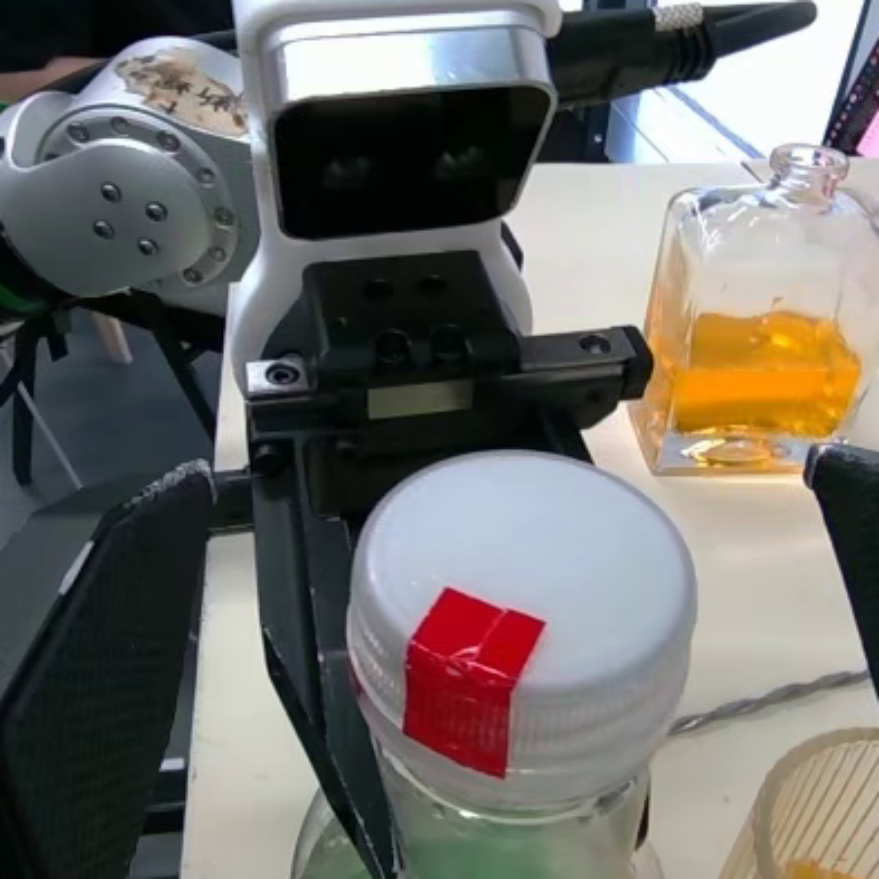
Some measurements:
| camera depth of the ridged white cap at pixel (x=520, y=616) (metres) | 0.081 |
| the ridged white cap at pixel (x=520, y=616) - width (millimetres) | 33 |
